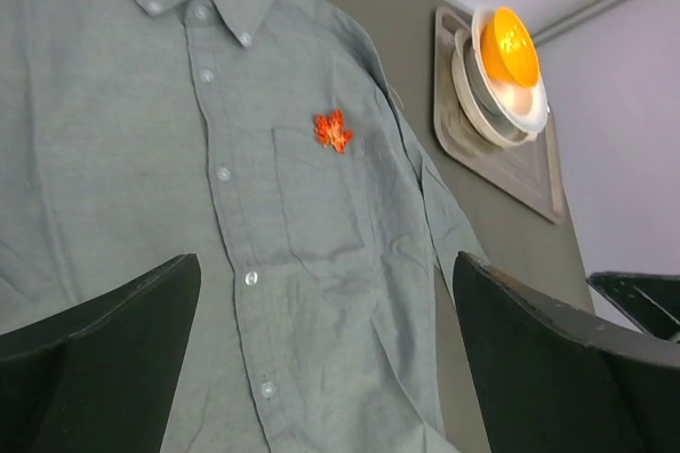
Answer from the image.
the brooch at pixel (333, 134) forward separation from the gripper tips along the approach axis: 11 in.
